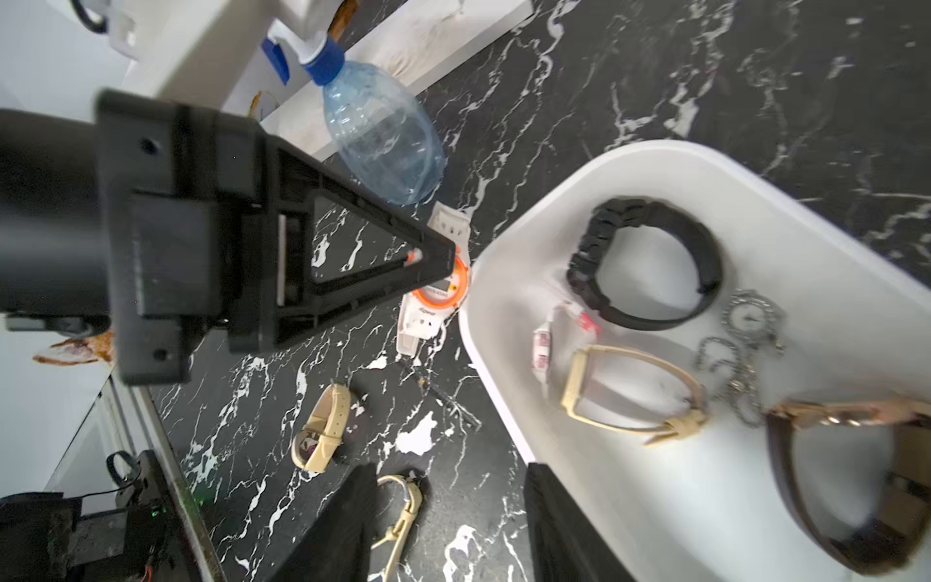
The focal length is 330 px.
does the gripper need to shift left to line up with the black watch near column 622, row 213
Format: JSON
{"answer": false}
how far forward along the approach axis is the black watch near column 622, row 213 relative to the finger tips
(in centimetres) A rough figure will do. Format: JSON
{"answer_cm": 14}
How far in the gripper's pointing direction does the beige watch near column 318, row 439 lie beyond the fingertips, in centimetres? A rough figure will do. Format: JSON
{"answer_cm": 14}
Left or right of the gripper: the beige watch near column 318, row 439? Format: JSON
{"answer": "left"}
